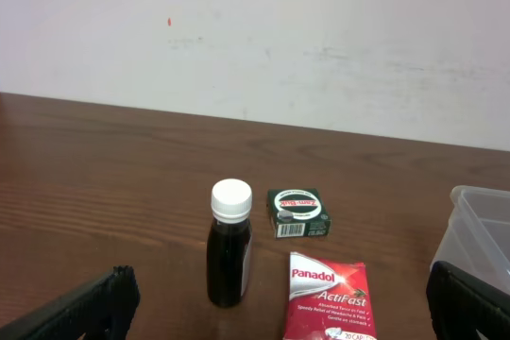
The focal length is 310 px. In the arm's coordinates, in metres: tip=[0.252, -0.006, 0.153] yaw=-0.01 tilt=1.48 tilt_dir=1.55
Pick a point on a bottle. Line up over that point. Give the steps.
Bottle: at (229, 237)
Spot straight below the gripper: below the picture
Gap right in the picture ≈ -0.023 m
Gap up in the picture ≈ 0.106 m
Picture right, in the arm's axes = (cos(yaw), sin(yaw)) = (cos(-0.01), sin(-0.01)) = (1.000, -0.010)
Picture up, in the arm's axes = (-sin(yaw), cos(yaw)) = (0.010, 1.000)
Move = gap right × picture right + gap up × picture up = -0.023 × (1.000, -0.010) + 0.106 × (0.010, 1.000) = (-0.022, 0.106) m
Goal = tip + move = (0.252, -0.006) + (-0.022, 0.106) = (0.230, 0.100) m
Distance to move = √((-0.022)² + 0.106²) = 0.108 m
Lined up to begin with (within 0.02 m)? 0.108 ≥ 0.02, so no
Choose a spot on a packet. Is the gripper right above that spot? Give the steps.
Packet: at (331, 315)
Spot straight below the gripper: below the picture
Gap right in the picture ≈ 0.060 m
Gap up in the picture ≈ 0.079 m
Picture right, in the arm's axes = (cos(yaw), sin(yaw)) = (cos(-0.01), sin(-0.01)) = (1.000, -0.010)
Picture up, in the arm's axes = (-sin(yaw), cos(yaw)) = (0.010, 1.000)
Move = gap right × picture right + gap up × picture up = 0.060 × (1.000, -0.010) + 0.079 × (0.010, 1.000) = (0.061, 0.078) m
Goal = tip + move = (0.252, -0.006) + (0.061, 0.078) = (0.313, 0.072) m
Distance to move = √(0.061² + 0.078²) = 0.099 m
Lined up (within 0.02 m)? 0.099 ≥ 0.02, so no
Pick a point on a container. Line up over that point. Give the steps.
Container: at (509, 239)
Spot straight below the gripper: below the picture
Gap right in the picture ≈ 0.257 m
Gap up in the picture ≈ 0.169 m
Picture right, in the arm's axes = (cos(yaw), sin(yaw)) = (cos(-0.01), sin(-0.01)) = (1.000, -0.010)
Picture up, in the arm's axes = (-sin(yaw), cos(yaw)) = (0.010, 1.000)
Move = gap right × picture right + gap up × picture up = 0.257 × (1.000, -0.010) + 0.169 × (0.010, 1.000) = (0.259, 0.166) m
Goal = tip + move = (0.252, -0.006) + (0.259, 0.166) = (0.511, 0.160) m
Distance to move = √(0.259² + 0.166²) = 0.308 m
Lined up to begin with (within 0.02 m)? 0.308 ≥ 0.02, so no
